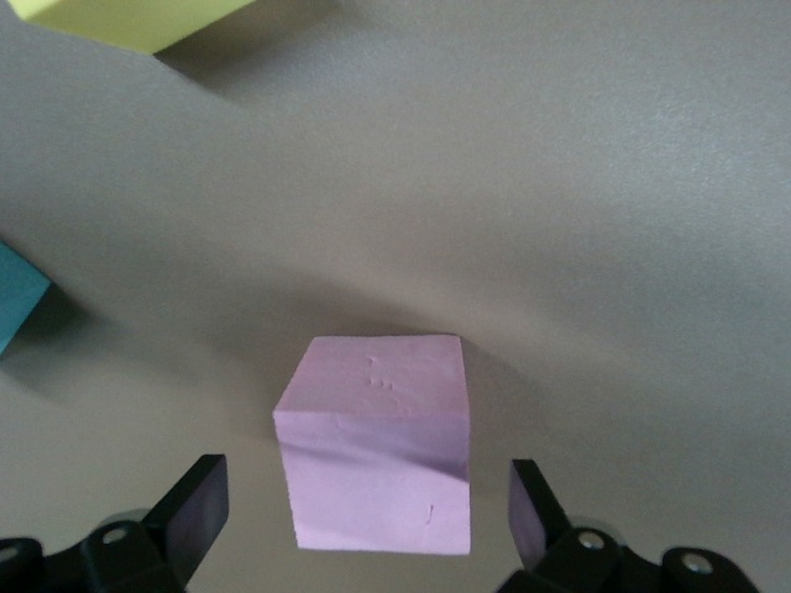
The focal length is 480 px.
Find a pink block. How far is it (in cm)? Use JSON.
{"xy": [372, 413], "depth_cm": 15.4}
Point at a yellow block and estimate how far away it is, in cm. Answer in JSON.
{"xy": [141, 25], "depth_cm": 14.6}
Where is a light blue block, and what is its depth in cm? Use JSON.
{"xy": [22, 284], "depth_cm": 19.9}
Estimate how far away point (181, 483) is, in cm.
12.8
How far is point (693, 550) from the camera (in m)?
0.099
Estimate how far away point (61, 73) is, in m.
0.180
